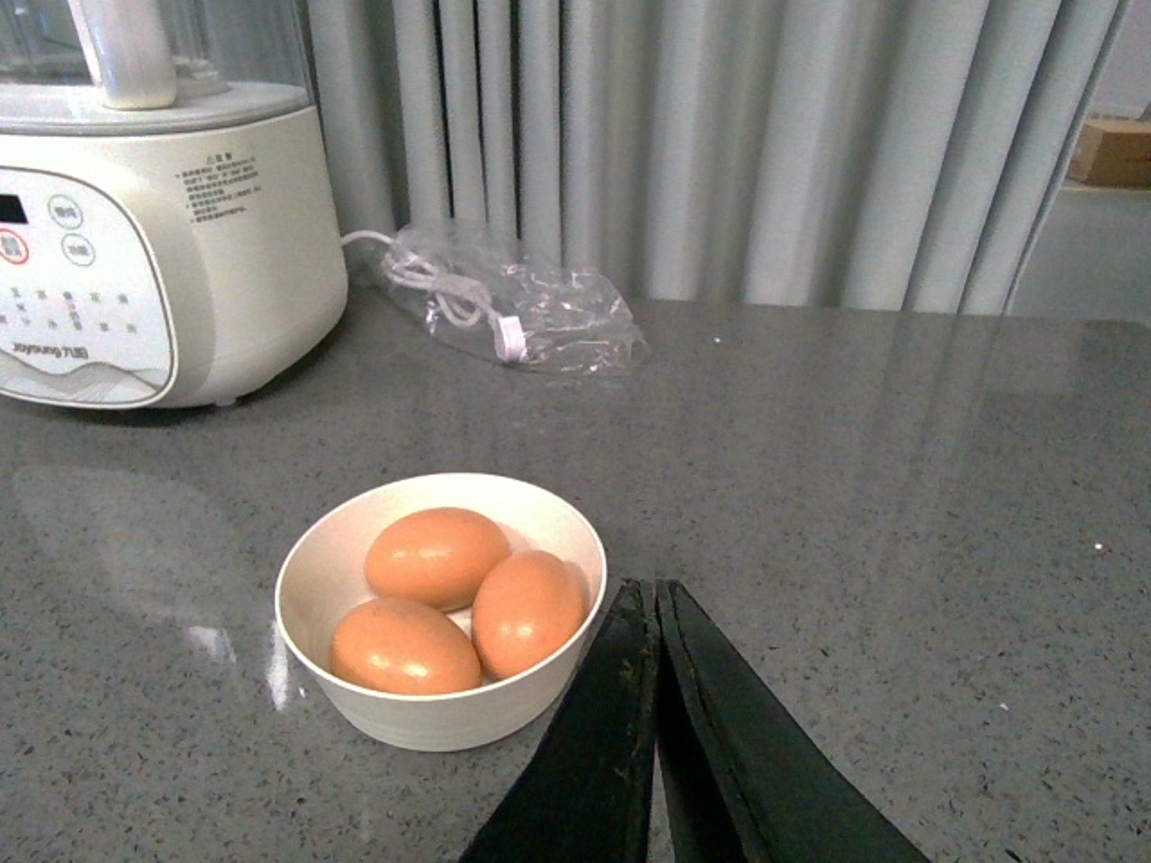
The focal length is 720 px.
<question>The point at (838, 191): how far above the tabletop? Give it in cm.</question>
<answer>9.7</answer>
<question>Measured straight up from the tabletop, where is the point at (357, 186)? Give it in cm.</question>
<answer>9.3</answer>
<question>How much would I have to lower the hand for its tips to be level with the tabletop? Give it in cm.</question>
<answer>15.2</answer>
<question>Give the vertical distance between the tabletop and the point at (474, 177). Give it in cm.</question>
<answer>10.1</answer>
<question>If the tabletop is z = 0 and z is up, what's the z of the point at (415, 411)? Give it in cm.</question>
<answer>0.0</answer>
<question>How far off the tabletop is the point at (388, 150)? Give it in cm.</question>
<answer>11.9</answer>
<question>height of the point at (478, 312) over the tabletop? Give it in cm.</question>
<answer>2.9</answer>
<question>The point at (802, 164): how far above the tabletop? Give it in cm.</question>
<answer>12.1</answer>
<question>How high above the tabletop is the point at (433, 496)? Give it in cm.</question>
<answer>4.2</answer>
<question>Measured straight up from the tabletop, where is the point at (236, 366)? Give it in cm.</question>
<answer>3.8</answer>
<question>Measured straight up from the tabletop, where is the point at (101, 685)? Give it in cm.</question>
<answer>0.0</answer>
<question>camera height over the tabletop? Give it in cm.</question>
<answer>22.3</answer>
